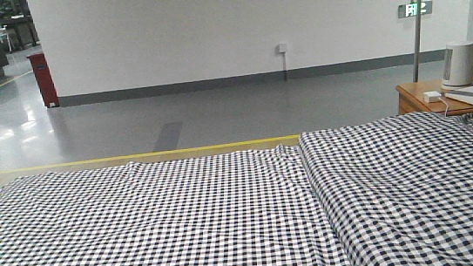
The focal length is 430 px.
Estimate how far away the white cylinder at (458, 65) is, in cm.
178.8
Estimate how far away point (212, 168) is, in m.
1.396
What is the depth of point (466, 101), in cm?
169.4
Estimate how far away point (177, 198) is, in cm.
122.4
